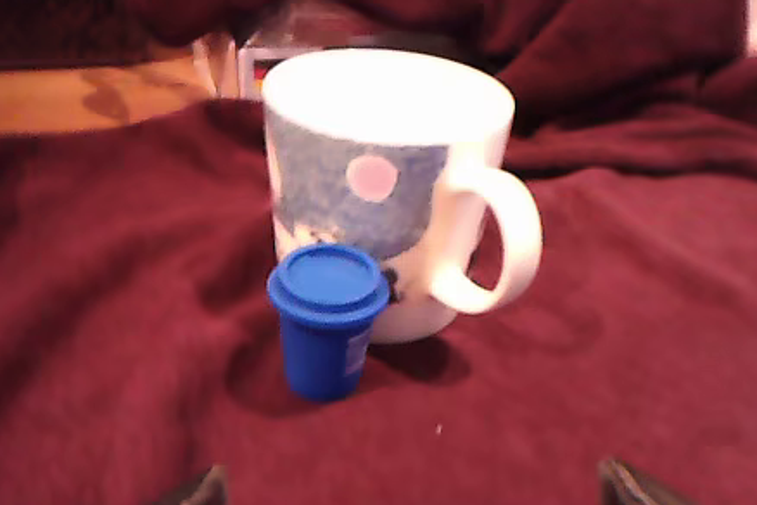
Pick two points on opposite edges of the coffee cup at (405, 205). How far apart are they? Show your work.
True size ≈ 10.7 cm
Endpoints: (392, 51), (417, 337)
Size in pixels = √((417 − 392)² + (337 − 51)²) = 287 px
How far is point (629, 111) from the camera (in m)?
0.424
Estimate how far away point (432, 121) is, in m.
0.288
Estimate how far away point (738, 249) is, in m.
0.348
